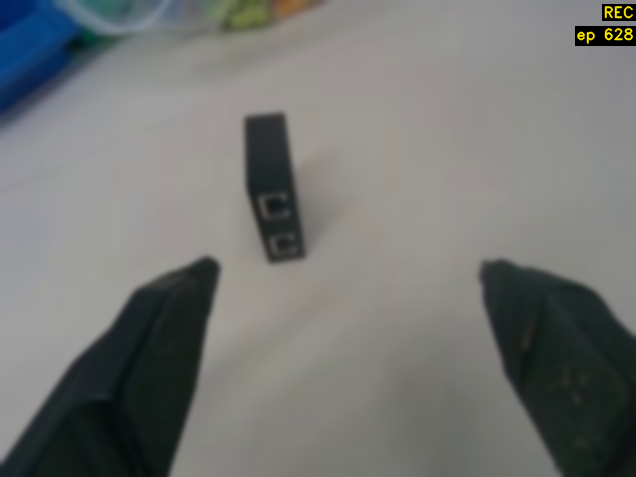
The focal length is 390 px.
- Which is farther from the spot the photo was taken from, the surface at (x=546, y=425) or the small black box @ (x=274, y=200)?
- The small black box @ (x=274, y=200).
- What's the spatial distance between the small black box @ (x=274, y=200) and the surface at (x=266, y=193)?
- 9 mm.
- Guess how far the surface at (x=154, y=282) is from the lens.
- 81 mm.
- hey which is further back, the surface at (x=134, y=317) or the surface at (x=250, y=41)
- The surface at (x=250, y=41).
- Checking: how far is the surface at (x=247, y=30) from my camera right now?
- 355 mm.
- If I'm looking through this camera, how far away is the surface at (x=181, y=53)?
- 346 mm.
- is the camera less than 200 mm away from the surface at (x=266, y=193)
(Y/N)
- Y.
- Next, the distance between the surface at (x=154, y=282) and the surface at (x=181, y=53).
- 329 mm.
